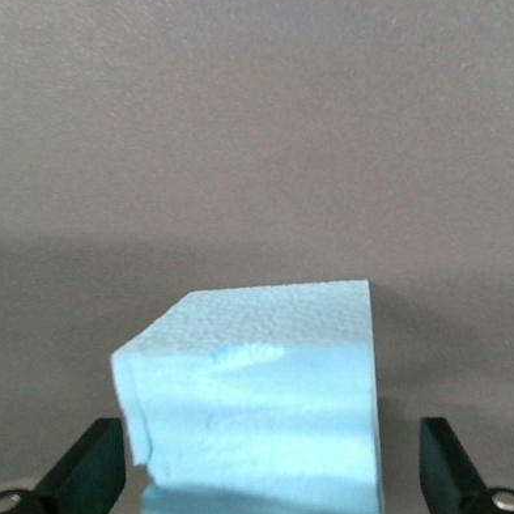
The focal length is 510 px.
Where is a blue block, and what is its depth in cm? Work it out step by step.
Location: (246, 389)
Edge pixels: (130, 439), (377, 424)
Size in the image = √((377 - 130)² + (439 - 424)²) = 247 px
Real size ≈ 5.4 cm
Distance from the camera = focal length · real size / size in the image = 510 · 5.4 / 247 = 11.1 cm
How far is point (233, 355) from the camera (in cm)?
10.8
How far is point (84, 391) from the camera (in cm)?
18.0
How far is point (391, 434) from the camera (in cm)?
17.3
